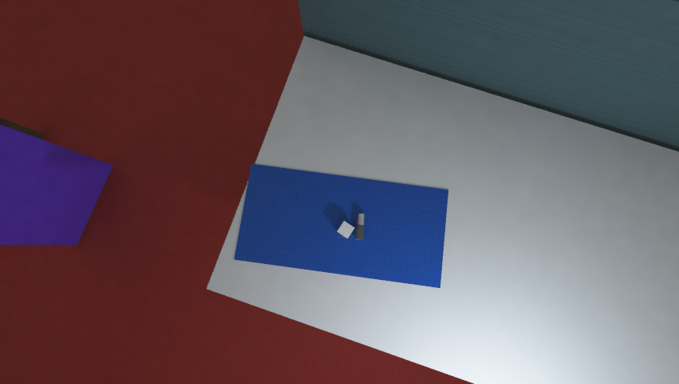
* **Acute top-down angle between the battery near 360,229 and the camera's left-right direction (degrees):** 87
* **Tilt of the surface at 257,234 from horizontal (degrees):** 0
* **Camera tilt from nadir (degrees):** 9
